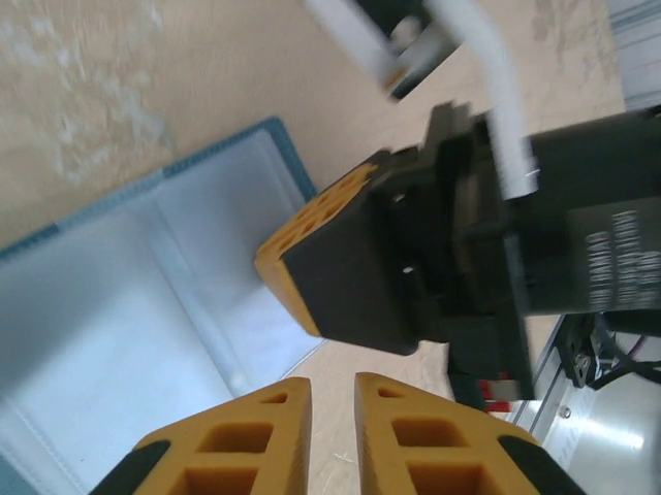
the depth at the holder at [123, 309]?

It's about 144 millimetres away.

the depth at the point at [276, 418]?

It's about 71 millimetres away.

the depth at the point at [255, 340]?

It's about 178 millimetres away.

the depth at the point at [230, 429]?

It's about 72 millimetres away.

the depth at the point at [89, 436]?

It's about 137 millimetres away.

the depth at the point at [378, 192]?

It's about 116 millimetres away.

